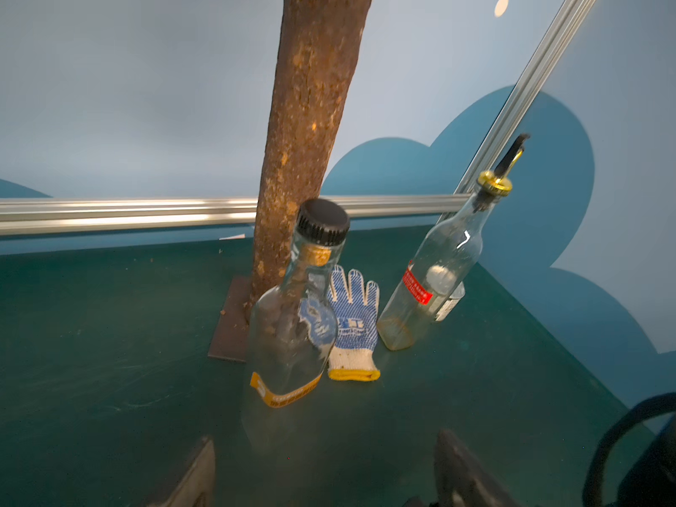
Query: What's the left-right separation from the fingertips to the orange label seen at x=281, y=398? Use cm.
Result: The lateral move that lines the hand up with the orange label seen at x=281, y=398 is 3.3 cm to the left.
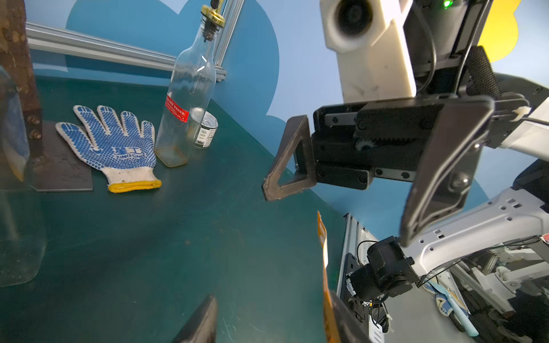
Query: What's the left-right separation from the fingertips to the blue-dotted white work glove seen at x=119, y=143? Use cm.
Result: The lateral move that lines the hand up with the blue-dotted white work glove seen at x=119, y=143 is 27.0 cm to the left.
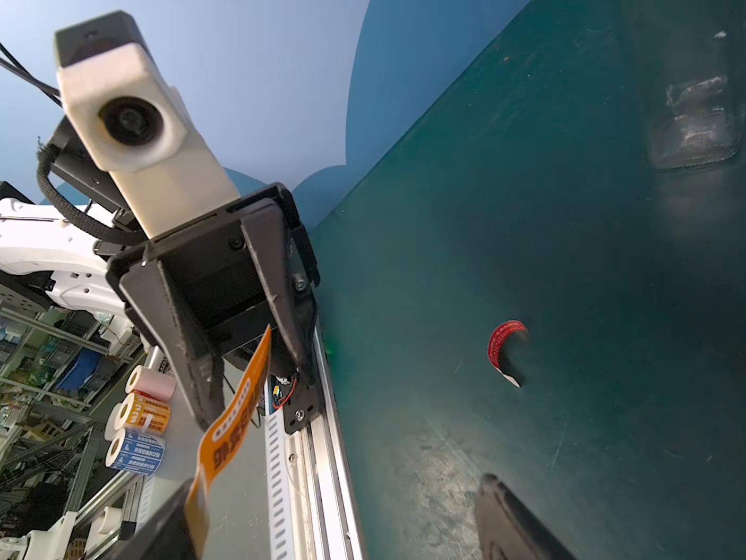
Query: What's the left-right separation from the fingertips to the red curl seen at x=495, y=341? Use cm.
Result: The lateral move that lines the hand up with the red curl seen at x=495, y=341 is 15.5 cm to the right.
